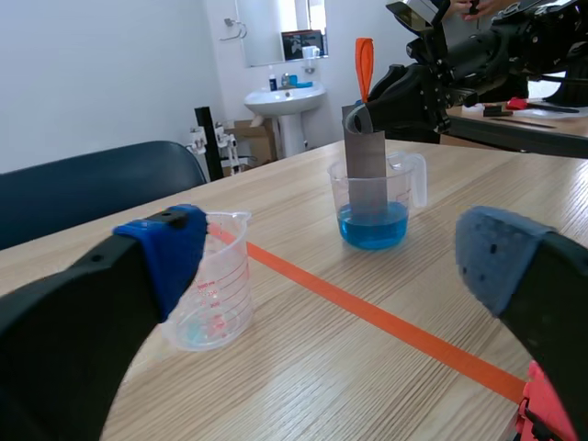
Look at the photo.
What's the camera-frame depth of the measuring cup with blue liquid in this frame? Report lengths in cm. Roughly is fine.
38 centimeters
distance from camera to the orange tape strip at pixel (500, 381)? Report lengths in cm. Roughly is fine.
23 centimeters
